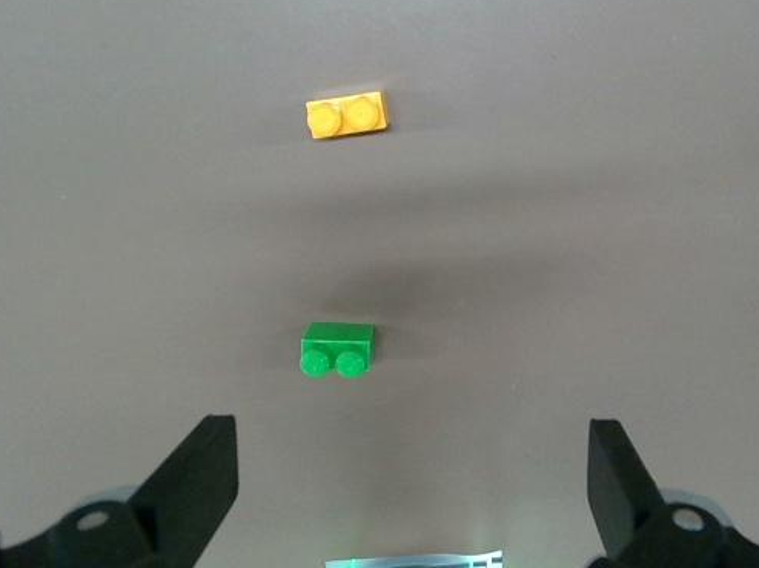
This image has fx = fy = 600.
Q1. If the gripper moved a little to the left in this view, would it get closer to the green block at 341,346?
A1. yes

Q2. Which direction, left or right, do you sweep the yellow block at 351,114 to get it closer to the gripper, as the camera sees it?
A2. right

